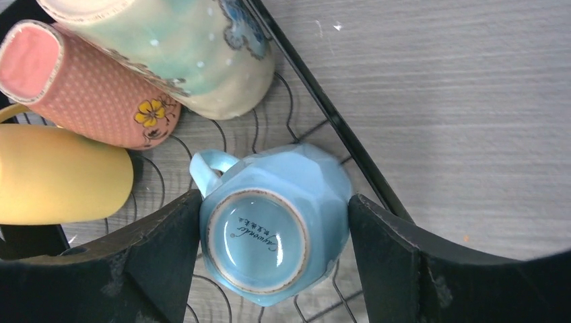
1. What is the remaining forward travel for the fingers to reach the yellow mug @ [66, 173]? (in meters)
0.049 meters more.
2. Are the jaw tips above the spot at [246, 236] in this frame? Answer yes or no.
Yes.
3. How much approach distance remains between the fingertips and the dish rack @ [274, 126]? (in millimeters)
Something like 115 millimeters.
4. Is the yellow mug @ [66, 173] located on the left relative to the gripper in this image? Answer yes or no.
Yes.
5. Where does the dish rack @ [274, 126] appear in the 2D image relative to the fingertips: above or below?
In the 2D image, the dish rack @ [274, 126] is above the fingertips.
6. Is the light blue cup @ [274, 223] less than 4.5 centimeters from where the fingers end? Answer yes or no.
Yes.
